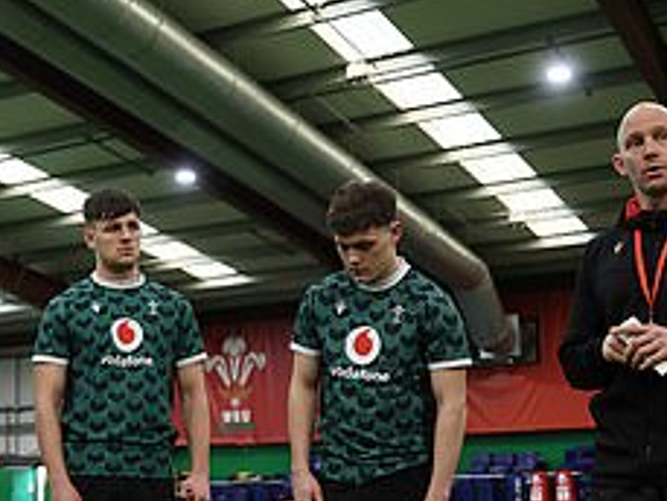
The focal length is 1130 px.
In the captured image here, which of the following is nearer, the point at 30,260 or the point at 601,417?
the point at 601,417

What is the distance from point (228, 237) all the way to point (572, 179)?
5990 mm

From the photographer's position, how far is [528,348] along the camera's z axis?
21.8 m

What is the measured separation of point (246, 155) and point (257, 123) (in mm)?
2010

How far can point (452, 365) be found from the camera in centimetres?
324

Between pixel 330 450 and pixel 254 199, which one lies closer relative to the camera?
pixel 330 450

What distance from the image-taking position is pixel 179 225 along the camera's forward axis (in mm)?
19080

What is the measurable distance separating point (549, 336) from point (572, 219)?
3292 mm

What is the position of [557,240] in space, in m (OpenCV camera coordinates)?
(3.93, -0.13, 20.66)

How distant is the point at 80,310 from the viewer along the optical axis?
3.51 m

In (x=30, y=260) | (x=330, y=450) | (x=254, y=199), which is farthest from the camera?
(x=30, y=260)

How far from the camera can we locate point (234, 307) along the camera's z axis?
2425 cm

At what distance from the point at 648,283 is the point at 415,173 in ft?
46.9

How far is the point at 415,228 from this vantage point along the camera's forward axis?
16502 millimetres

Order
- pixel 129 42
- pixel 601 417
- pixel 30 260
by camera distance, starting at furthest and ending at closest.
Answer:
pixel 30 260
pixel 129 42
pixel 601 417

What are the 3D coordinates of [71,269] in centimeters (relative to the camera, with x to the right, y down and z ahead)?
(-519, 38, 2205)

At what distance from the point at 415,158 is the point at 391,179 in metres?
0.82

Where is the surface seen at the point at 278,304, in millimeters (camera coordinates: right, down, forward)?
(-1190, 1153, 23813)

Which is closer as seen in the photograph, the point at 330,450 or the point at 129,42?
the point at 330,450

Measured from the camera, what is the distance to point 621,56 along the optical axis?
13314mm

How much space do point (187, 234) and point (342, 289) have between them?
16444 mm

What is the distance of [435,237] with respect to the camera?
17266 mm

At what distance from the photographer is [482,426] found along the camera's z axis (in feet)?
72.3
